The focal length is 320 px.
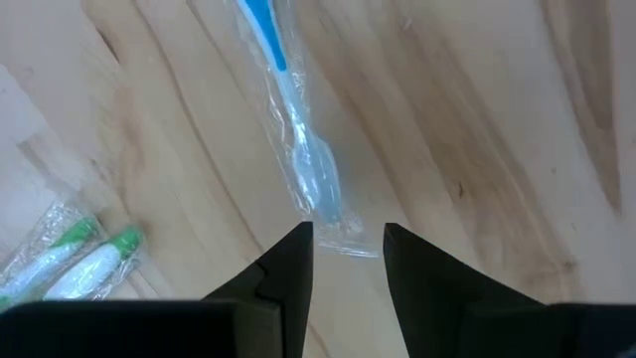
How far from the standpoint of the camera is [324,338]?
150 millimetres

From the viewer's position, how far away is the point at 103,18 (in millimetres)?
116

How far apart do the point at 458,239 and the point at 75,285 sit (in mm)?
171

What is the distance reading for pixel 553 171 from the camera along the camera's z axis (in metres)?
0.112

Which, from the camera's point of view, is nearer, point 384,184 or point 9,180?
point 384,184

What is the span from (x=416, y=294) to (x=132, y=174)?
12.2cm

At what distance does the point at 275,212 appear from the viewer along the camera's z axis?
5.19 inches

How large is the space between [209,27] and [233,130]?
0.037m

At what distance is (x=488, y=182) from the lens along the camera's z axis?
116 mm

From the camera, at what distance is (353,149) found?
4.70 inches

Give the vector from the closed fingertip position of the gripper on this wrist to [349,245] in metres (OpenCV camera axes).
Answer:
(0.002, 0.008, 0.023)

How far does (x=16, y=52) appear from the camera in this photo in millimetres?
125

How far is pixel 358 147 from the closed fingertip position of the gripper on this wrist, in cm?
3.2

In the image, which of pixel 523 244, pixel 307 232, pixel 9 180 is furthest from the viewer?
pixel 9 180

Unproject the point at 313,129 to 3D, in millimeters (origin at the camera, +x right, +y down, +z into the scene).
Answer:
(-2, -19, 119)

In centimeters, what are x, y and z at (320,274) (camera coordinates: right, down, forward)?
(0.1, 4.1, 13.9)

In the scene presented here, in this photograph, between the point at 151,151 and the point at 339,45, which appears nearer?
the point at 339,45

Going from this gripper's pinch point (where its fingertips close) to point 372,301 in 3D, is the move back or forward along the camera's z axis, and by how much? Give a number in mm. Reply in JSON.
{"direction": "forward", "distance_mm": 31}

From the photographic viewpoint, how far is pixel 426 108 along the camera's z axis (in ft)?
0.365

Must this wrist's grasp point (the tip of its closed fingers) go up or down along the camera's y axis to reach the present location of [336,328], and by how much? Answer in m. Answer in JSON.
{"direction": "down", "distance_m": 0.049}

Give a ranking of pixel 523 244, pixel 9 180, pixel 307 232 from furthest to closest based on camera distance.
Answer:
pixel 9 180 > pixel 523 244 > pixel 307 232

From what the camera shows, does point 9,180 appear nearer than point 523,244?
No

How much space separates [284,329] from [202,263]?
9.5cm

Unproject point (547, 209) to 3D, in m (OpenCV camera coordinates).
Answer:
(0.083, 0.011, 0.116)

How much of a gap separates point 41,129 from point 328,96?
123 mm

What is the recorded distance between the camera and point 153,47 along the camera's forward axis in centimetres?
11.7

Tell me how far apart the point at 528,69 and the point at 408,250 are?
0.240 ft
